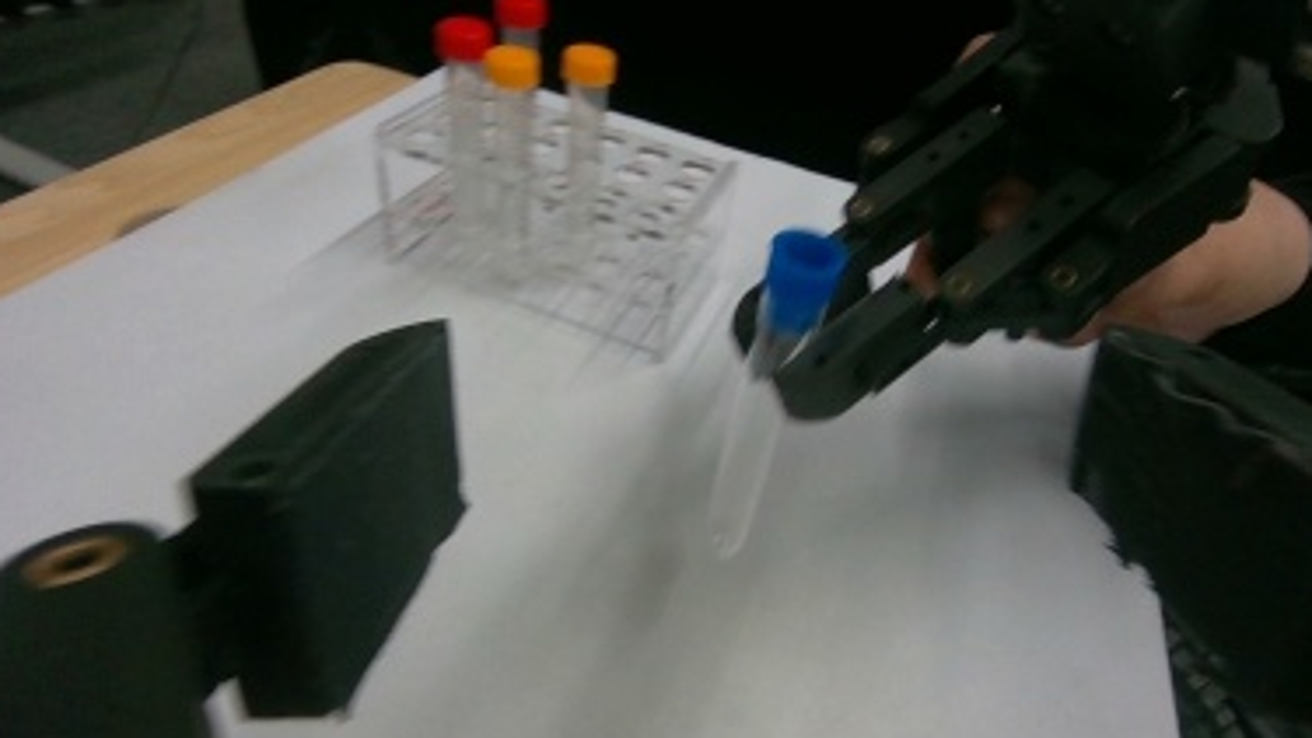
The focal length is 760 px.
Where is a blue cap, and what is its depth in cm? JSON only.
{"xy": [806, 257], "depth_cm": 17.0}
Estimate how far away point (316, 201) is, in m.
0.422
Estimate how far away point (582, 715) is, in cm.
23.5
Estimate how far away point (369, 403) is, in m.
0.080
